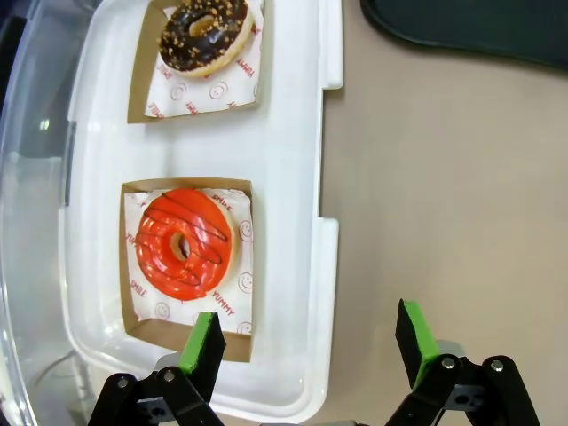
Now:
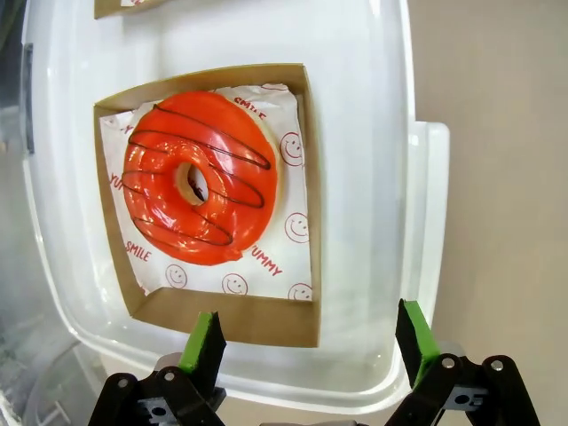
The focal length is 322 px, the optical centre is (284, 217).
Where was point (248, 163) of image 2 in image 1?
[215, 237]
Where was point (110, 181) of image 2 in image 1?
[126, 237]
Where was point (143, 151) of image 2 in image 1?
[152, 221]
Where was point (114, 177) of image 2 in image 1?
[129, 235]
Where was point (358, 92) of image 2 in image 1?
[289, 197]
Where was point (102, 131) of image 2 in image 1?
[125, 203]
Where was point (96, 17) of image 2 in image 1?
[128, 122]
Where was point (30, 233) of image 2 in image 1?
[55, 265]
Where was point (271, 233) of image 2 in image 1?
[229, 285]
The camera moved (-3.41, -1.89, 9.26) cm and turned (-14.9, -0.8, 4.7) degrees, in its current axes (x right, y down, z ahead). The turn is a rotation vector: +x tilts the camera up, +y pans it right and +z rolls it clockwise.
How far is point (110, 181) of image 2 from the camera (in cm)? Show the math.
Same point in image 1: (126, 237)
Lens distortion: too large to triangulate
Depth ~ 18.0 cm
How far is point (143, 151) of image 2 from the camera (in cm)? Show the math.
Same point in image 1: (152, 221)
Lens distortion: too large to triangulate
Depth ~ 15.0 cm
